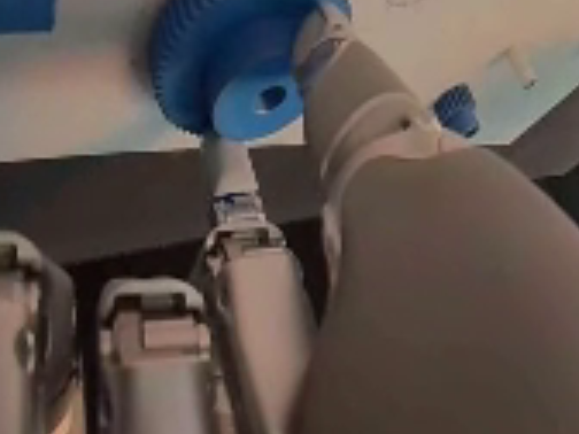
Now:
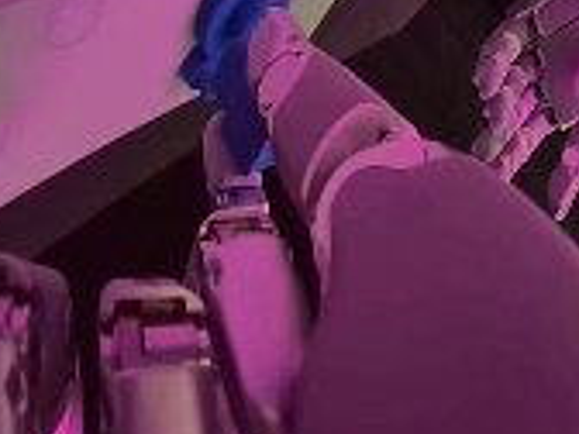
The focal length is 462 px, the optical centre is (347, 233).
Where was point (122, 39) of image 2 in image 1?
[429, 32]
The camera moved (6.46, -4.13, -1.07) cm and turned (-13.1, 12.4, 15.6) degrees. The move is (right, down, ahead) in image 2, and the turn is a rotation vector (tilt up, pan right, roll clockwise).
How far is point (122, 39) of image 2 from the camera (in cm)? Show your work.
Same point in image 1: (429, 32)
Lens distortion: too large to triangulate
Depth ≈ 17.0 cm
